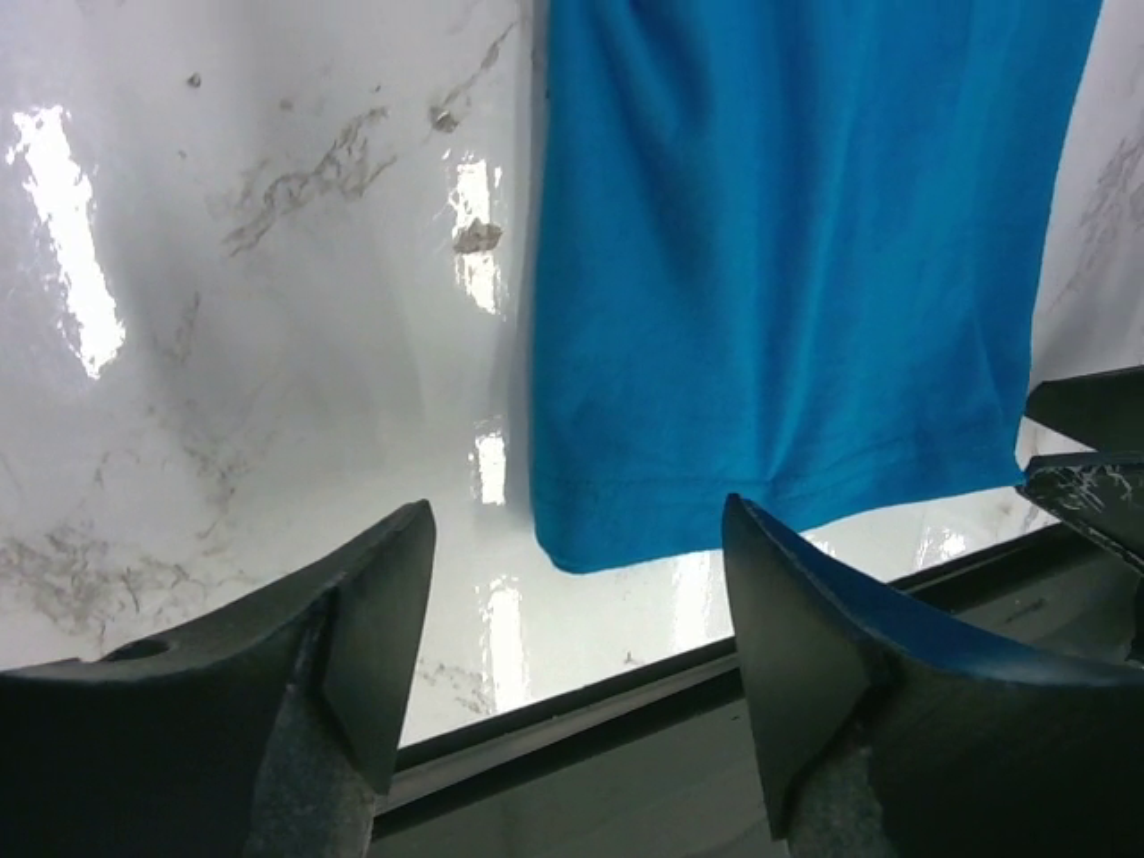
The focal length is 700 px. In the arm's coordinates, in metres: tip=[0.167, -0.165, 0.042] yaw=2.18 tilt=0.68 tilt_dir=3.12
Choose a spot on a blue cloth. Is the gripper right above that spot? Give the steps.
Blue cloth: pixel (799, 188)
Going straight down, the gripper lands at: (528, 474)
Error right in the picture ≈ 0.073 m
Error up in the picture ≈ 0.066 m
Picture right, in the arm's axes = (cos(yaw), sin(yaw)) = (cos(2.18), sin(2.18)) = (-0.572, 0.820)
Picture up, in the arm's axes = (-sin(yaw), cos(yaw)) = (-0.820, -0.572)
Move = error right · picture right + error up · picture up = 0.073 · (-0.572, 0.820) + 0.066 · (-0.820, -0.572) = (-0.096, 0.022) m
Goal = tip + move = (0.167, -0.165) + (-0.096, 0.022) = (0.071, -0.143) m
Distance to move = √((-0.096)² + 0.022²) = 0.098 m
Lined up (within 0.02 m)? 0.098 ≥ 0.02, so no
